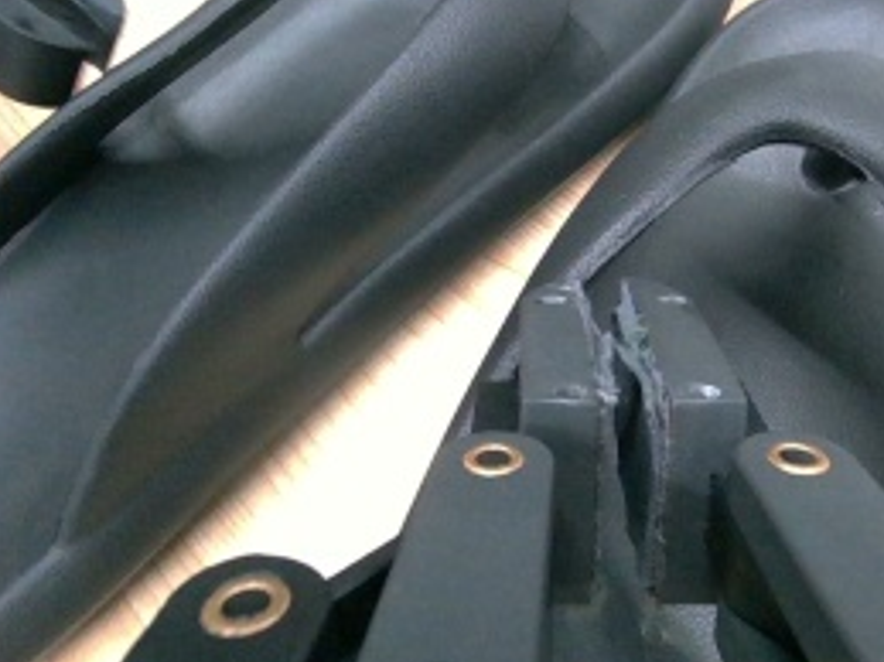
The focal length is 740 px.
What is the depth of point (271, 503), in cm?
16.8
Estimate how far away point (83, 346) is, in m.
0.17
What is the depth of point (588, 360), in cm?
8.5
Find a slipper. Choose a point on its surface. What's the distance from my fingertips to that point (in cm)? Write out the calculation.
Where the fingertips would meet: at (599, 346), depth ≈ 11.2 cm
Slipper: at (76, 445), depth ≈ 15.2 cm
Forward = object depth − fingertip depth = 15.2 − 11.2 = 4.0 cm
Right of the fingertips ≈ -10.4 cm
Down from the fingertips ≈ 2.3 cm
Distance = √(forward² + right² + down²) = √(4.0² + (-10.4)² + 2.3²) = 11.4 cm
